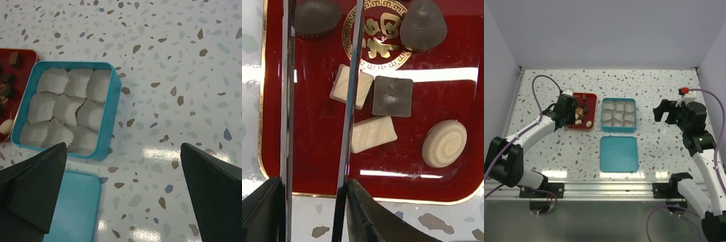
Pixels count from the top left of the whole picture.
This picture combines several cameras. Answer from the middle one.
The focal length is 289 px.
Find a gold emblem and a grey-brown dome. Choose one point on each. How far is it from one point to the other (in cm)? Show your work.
Gold emblem: at (376, 37), depth ≈ 21.3 cm
Grey-brown dome: at (423, 25), depth ≈ 19.3 cm
Gap in the image plane ≈ 2.8 cm
Depth gap = 21.3 - 19.3 = 2.0 cm
Total distance = √(gap in the image plane² + depth gap²) = √(2.8² + 2.0²) = 3.4 cm
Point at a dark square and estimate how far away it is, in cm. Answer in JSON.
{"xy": [392, 95], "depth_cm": 20.0}
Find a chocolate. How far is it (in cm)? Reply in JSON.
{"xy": [316, 17], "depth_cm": 19.3}
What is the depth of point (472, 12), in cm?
21.0
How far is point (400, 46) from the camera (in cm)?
21.3
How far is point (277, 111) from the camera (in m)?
0.219
